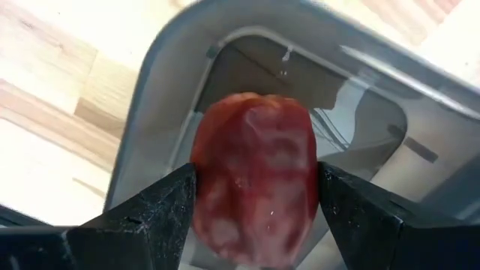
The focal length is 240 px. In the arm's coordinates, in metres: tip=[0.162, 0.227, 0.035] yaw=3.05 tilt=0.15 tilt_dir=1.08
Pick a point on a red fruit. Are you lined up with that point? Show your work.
Red fruit: at (255, 180)
Going straight down, the gripper lands at: (261, 175)
Gap right in the picture ~ -0.004 m
Gap up in the picture ~ 0.008 m (measured parallel to the ground, though from here the point appears below the landing spot)
Picture right, in the arm's axes = (cos(yaw), sin(yaw)) = (cos(3.05), sin(3.05)) = (-0.996, 0.091)
Picture up, in the arm's axes = (-sin(yaw), cos(yaw)) = (-0.091, -0.996)
Move = gap right * picture right + gap up * picture up = -0.004 * (-0.996, 0.091) + 0.008 * (-0.091, -0.996) = (0.003, -0.008) m
Target = tip + move = (0.162, 0.227) + (0.003, -0.008) = (0.165, 0.219) m
Distance to move = sqrt(0.003**2 + (-0.008)**2) = 0.009 m
Lined up (within 0.02 m)? 0.009 < 0.02, so yes
